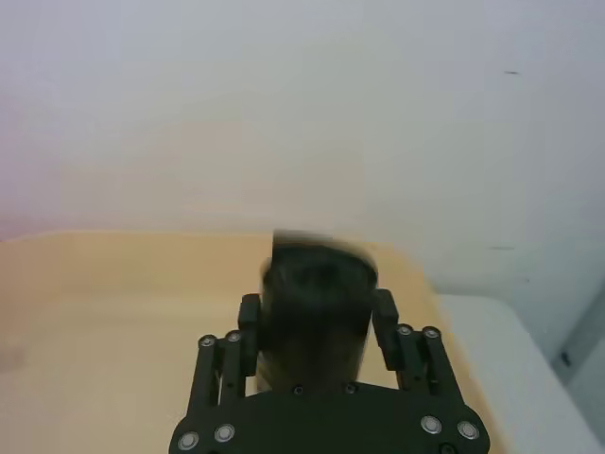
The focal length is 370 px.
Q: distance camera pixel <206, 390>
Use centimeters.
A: 12.8 centimeters.
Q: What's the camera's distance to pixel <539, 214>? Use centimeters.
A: 39.0 centimeters.
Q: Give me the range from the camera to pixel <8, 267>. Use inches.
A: 12.0 inches.
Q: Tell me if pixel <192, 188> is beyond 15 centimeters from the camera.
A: Yes.
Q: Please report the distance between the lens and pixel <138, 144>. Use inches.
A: 13.6 inches.
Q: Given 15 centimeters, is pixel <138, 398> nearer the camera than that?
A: No.
